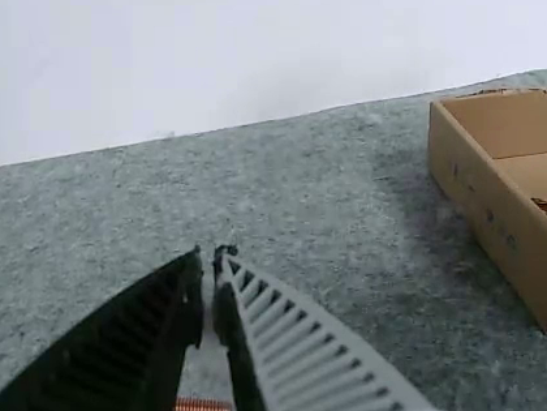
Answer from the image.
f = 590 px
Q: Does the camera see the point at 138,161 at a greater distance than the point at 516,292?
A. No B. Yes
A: B
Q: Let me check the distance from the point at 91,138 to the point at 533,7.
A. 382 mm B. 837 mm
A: A
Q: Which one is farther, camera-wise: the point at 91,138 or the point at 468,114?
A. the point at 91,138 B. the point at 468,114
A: A
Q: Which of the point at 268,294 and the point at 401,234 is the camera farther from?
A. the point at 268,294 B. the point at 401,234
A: B
